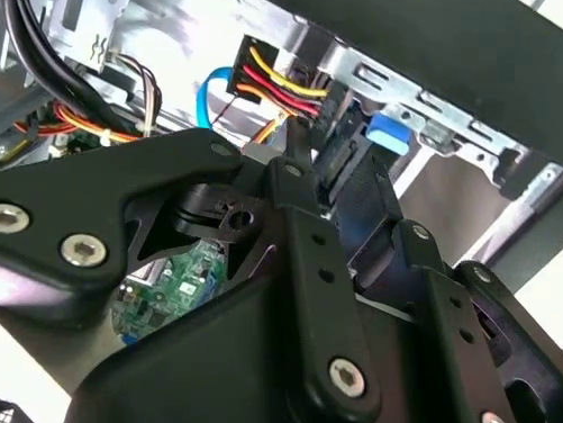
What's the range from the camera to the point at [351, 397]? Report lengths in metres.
About 0.063 metres
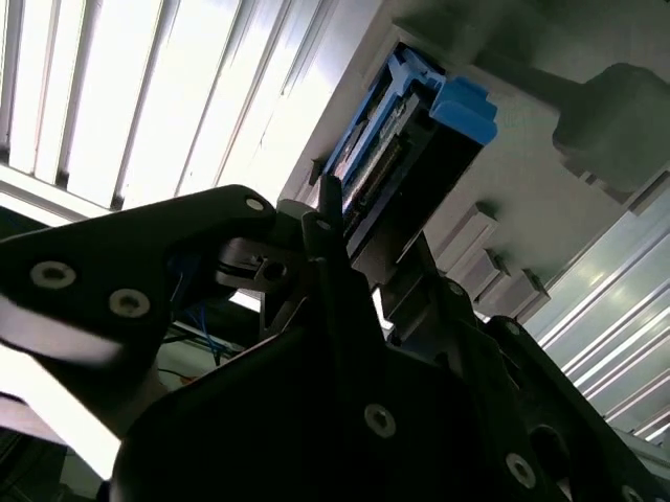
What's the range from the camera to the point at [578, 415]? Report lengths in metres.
About 0.095 metres
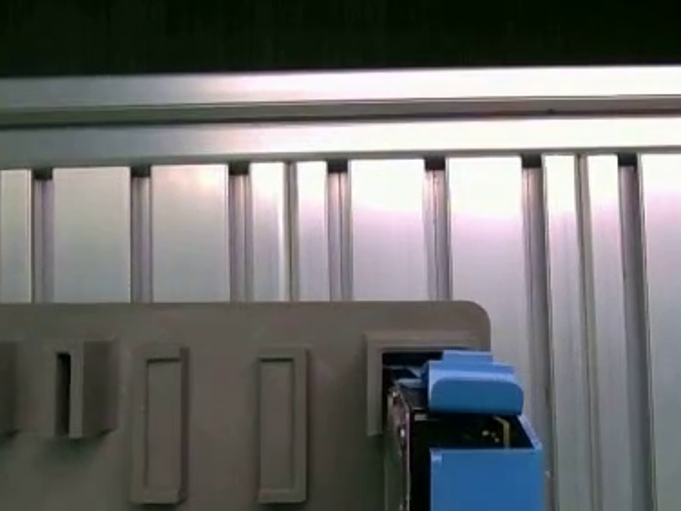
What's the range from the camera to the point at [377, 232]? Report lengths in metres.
About 0.292 metres
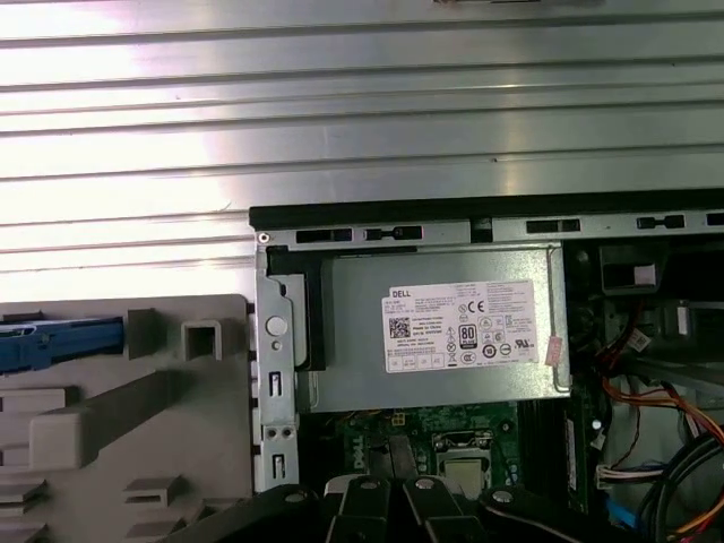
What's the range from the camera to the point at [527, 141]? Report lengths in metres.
About 0.390 metres
